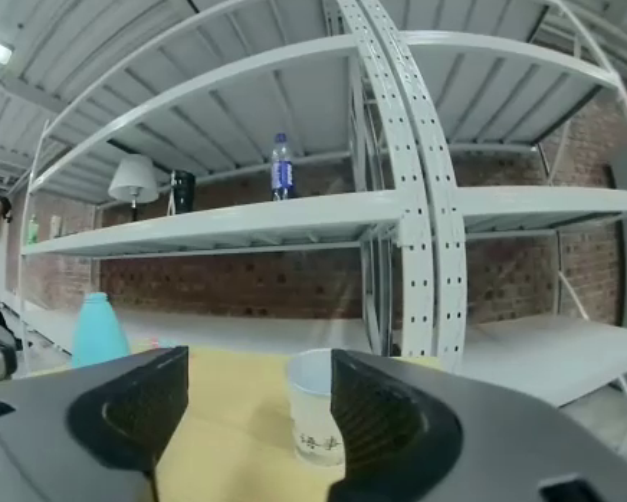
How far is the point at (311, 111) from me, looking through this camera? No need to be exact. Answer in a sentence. The point at (311, 111) appears at a camera distance of 70 cm.
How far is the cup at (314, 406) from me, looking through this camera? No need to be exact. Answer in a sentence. The cup at (314, 406) appears at a camera distance of 13 cm.
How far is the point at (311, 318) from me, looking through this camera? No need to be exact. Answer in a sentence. The point at (311, 318) appears at a camera distance of 104 cm.
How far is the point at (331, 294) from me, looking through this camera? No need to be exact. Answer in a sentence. The point at (331, 294) appears at a camera distance of 104 cm.
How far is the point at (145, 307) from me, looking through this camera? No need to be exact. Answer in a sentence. The point at (145, 307) appears at a camera distance of 114 cm.
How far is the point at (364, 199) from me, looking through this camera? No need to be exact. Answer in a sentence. The point at (364, 199) appears at a camera distance of 38 cm.
